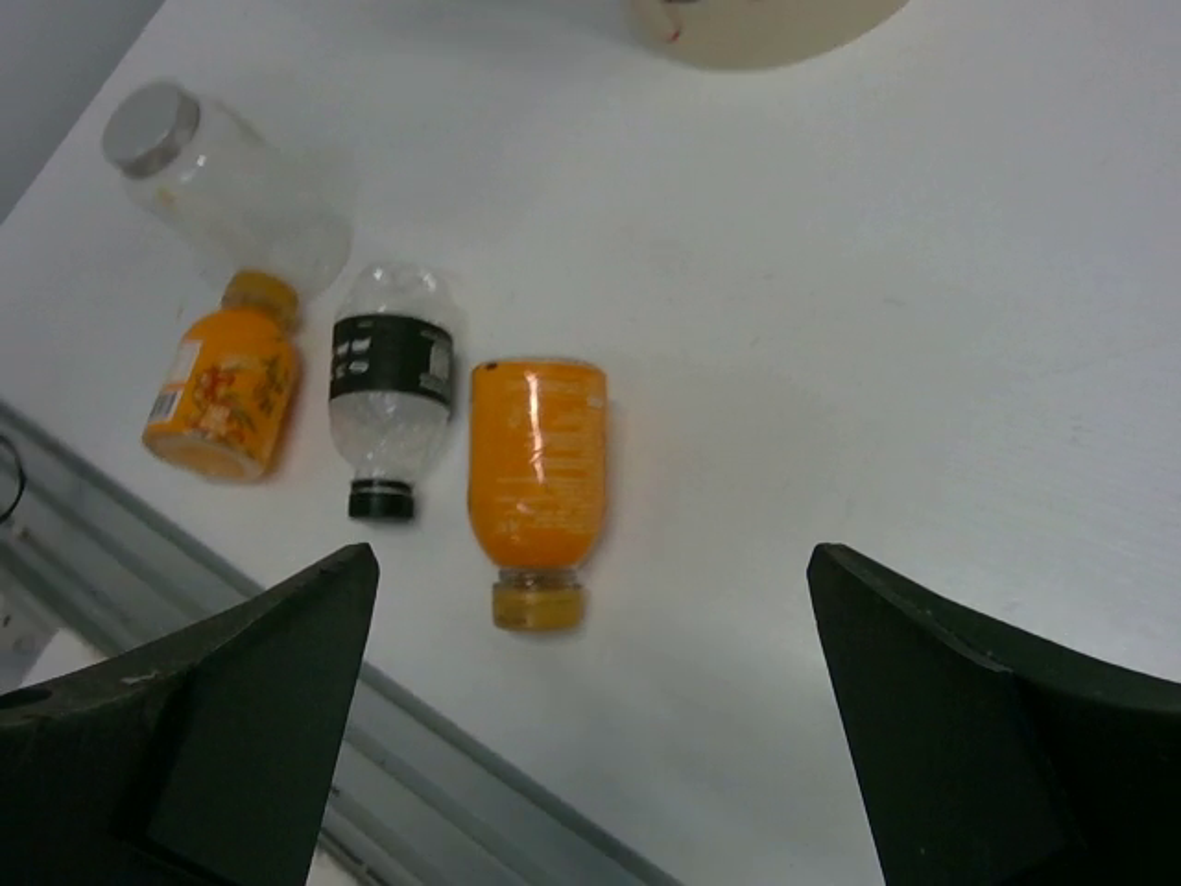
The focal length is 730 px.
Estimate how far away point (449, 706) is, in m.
0.35
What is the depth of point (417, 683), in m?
0.36
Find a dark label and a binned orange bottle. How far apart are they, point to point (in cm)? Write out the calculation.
Dark label: pixel (382, 351), depth ≈ 36.2 cm
Binned orange bottle: pixel (539, 410), depth ≈ 30.7 cm
Offset across the image ≈ 8.9 cm
Depth offset = 36.2 - 30.7 = 5.5 cm
Total distance = √(offset across the image² + depth offset²) = √(8.9² + 5.5²) = 10.5 cm
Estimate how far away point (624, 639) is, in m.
0.33
